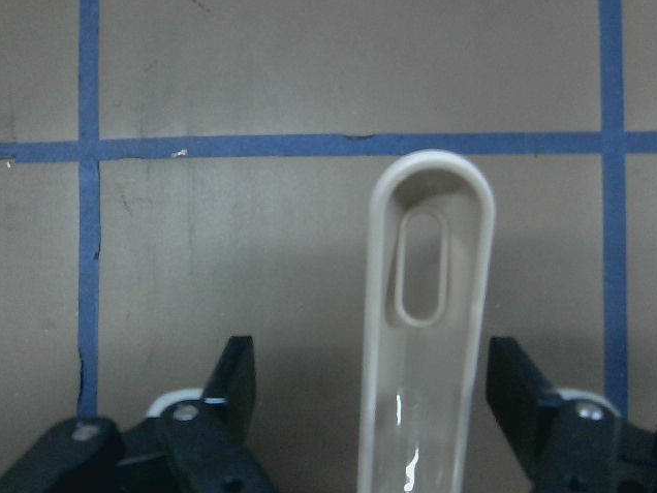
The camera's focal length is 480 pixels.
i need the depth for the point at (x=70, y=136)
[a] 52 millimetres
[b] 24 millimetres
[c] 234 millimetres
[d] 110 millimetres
c
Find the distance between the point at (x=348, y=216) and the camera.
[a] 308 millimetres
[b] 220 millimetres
b
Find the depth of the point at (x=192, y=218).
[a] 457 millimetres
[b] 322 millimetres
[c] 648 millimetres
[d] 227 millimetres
d
